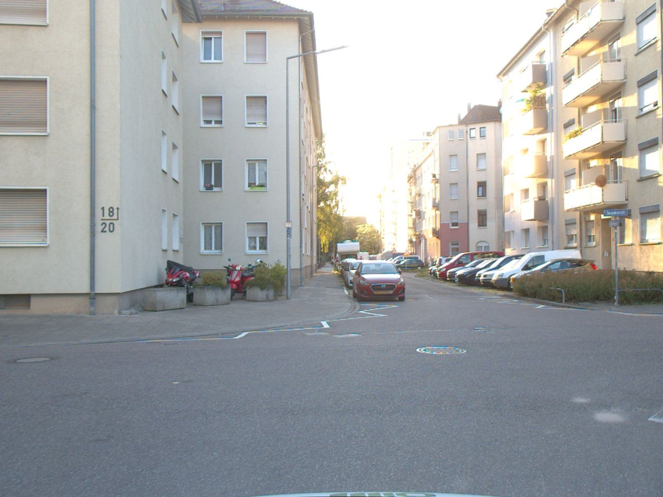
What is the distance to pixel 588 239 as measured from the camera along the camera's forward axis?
3740 cm

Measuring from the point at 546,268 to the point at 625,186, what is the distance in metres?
6.11

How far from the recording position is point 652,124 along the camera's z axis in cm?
2945

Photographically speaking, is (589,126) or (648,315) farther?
(589,126)

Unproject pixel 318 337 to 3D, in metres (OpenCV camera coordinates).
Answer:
(-0.28, 1.82, 14.45)

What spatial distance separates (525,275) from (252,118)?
52.3ft

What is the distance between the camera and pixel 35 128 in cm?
1785

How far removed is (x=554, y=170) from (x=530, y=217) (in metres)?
3.43

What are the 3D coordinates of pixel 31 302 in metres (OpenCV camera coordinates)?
(-7.84, 1.36, 17.71)

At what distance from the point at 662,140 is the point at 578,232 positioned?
10.6 meters

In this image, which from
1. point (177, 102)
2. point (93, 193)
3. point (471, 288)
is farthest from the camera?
point (471, 288)

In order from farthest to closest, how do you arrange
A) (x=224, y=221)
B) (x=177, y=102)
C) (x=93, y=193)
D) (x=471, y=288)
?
(x=471, y=288) > (x=224, y=221) > (x=177, y=102) > (x=93, y=193)

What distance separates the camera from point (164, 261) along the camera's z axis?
2448cm

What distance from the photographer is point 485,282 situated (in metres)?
34.6

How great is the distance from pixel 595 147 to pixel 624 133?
5.03ft

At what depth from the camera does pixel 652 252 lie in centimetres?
2959

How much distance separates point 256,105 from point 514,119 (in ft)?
78.4

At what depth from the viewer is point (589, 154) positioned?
34.9 meters

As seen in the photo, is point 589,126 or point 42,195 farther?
point 589,126

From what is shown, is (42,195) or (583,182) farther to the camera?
(583,182)

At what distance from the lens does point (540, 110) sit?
43.2 meters

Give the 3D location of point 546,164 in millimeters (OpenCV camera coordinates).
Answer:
(13948, -5178, 43057)

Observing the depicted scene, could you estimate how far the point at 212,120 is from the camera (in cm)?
3478
